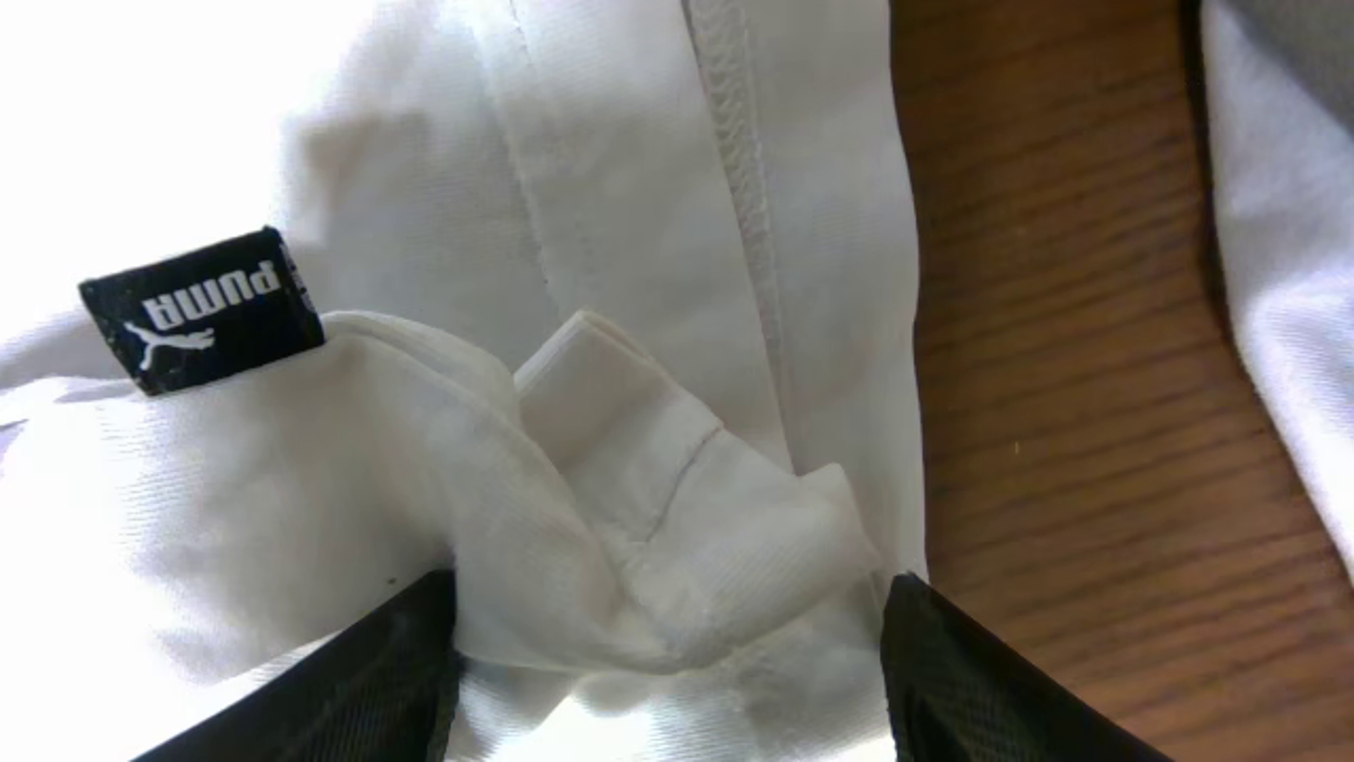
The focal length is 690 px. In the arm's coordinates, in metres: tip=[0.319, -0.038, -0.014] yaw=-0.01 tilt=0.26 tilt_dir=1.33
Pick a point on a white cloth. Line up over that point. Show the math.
White cloth: at (1281, 136)
Where the gripper would land: (669, 630)
Offset right in the image ≈ 0.070 m
Offset up in the image ≈ 0.066 m
Image right, in the arm's axes = (cos(yaw), sin(yaw)) = (cos(-0.01), sin(-0.01)) = (1.000, -0.010)
Image up, in the arm's axes = (-sin(yaw), cos(yaw)) = (0.010, 1.000)
Move = offset right × image right + offset up × image up = 0.070 × (1.000, -0.010) + 0.066 × (0.010, 1.000) = (0.071, 0.065) m
Goal = tip + move = (0.319, -0.038) + (0.071, 0.065) = (0.390, 0.027) m
Distance to move = √(0.071² + 0.065²) = 0.096 m
Already lined up (within 0.02 m)? 0.096 ≥ 0.02, so no
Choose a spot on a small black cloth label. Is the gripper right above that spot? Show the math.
Small black cloth label: at (204, 314)
Where the gripper would land: (669, 630)
Offset right in the image ≈ -0.053 m
Offset up in the image ≈ 0.044 m
Image right, in the arm's axes = (cos(yaw), sin(yaw)) = (cos(-0.01), sin(-0.01)) = (1.000, -0.010)
Image up, in the arm's axes = (-sin(yaw), cos(yaw)) = (0.010, 1.000)
Move = offset right × image right + offset up × image up = -0.053 × (1.000, -0.010) + 0.044 × (0.010, 1.000) = (-0.053, 0.045) m
Goal = tip + move = (0.319, -0.038) + (-0.053, 0.045) = (0.266, 0.007) m
Distance to move = √((-0.053)² + 0.045²) = 0.070 m
Lined up (within 0.02 m)? 0.070 ≥ 0.02, so no
